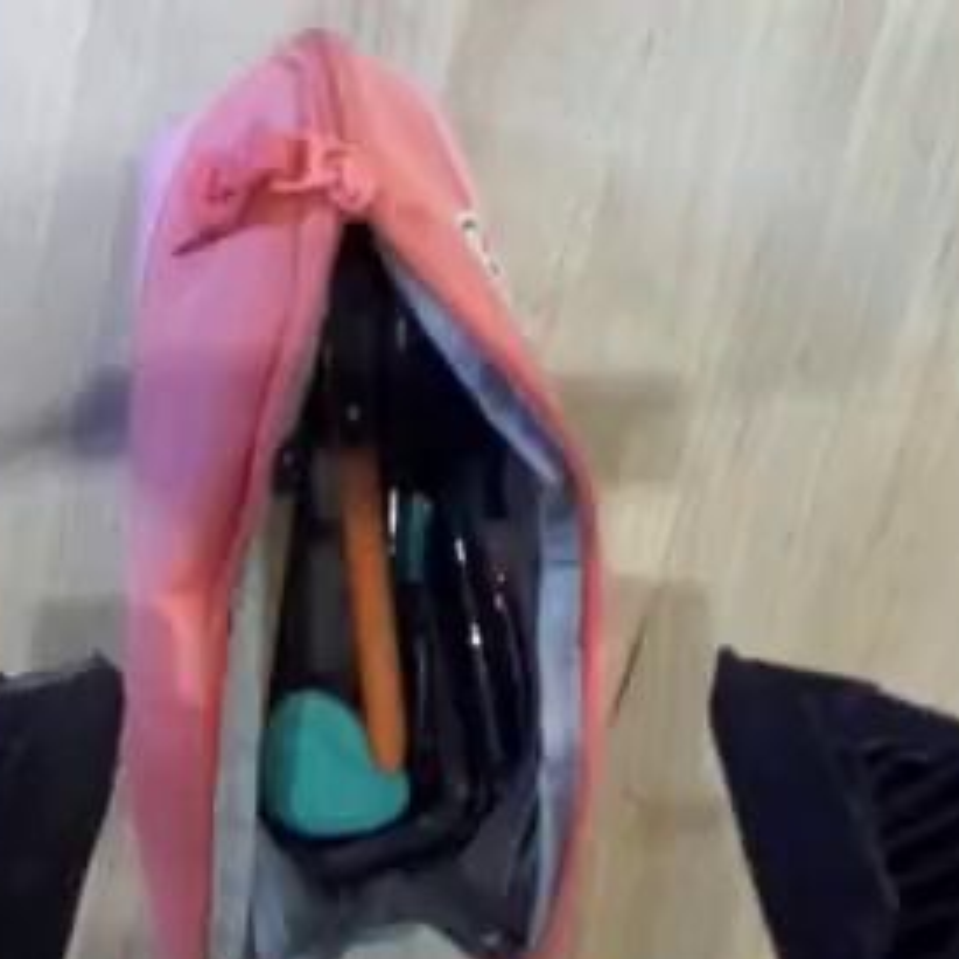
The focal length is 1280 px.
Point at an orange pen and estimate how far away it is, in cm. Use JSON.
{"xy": [369, 600], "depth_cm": 31.7}
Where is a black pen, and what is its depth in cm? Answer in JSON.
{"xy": [470, 631], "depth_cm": 33.1}
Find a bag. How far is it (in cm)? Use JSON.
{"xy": [211, 526], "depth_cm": 26.6}
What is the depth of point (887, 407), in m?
0.360
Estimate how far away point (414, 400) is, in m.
0.315
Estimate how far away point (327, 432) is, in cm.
31.3
